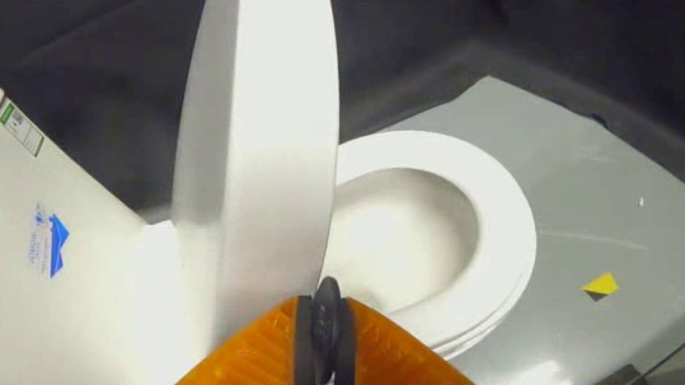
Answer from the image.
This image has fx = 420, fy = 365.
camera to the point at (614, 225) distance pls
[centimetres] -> around 78.2 cm
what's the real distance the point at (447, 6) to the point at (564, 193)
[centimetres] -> around 62.0 cm
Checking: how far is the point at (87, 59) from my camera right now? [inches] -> around 26.9 in
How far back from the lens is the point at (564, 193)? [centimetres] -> around 85.7 cm
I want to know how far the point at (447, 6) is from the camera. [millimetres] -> around 970 mm
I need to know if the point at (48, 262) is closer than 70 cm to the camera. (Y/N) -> Y
